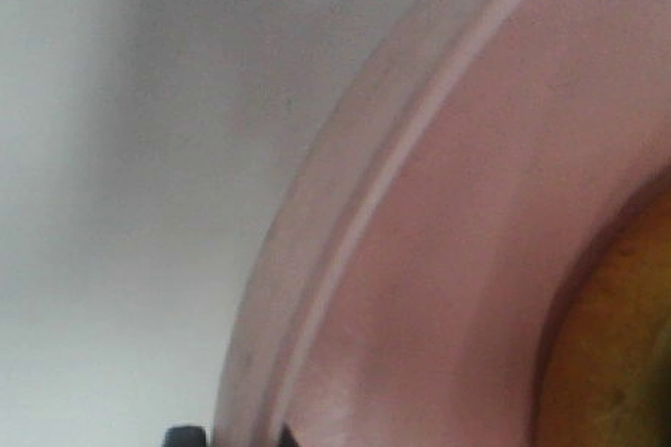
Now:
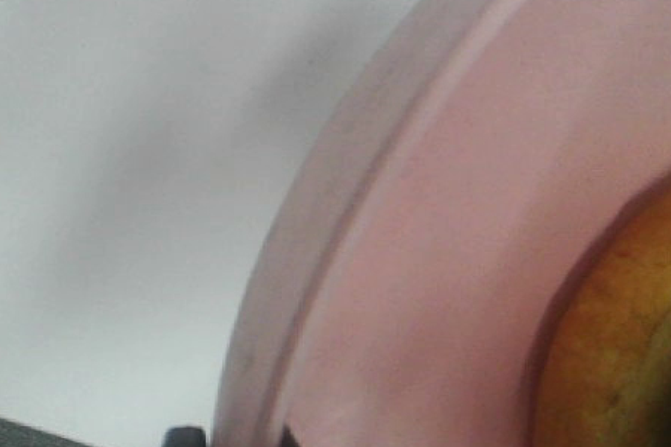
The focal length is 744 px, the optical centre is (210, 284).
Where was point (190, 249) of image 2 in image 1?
[154, 364]
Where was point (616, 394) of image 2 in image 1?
moved
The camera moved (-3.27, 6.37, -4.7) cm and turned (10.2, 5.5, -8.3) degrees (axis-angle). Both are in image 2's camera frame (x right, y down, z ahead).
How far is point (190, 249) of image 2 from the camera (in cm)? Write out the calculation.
Match in image 1: (154, 364)
Lens distortion: small
Corrected for the turn = (154, 364) rotated by (-10.2, -5.5, 8.3) degrees = (57, 489)
Shift in y = 489 − 249 = 240 px
Pixels from centre = 489 − 284 = 205 px
Depth = (focal length × move down − pixels from centre × move ahead) / shift = (744 × 6.37 − 205 × (-4.7)) / 240 = (4739.28 − (-963.5)) / 240 = 5702.78 / 240 = 23.8 cm
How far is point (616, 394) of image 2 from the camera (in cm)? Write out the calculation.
Match in image 1: it moved, so can't triangulate
Depth by eye ≈ 14.6 cm
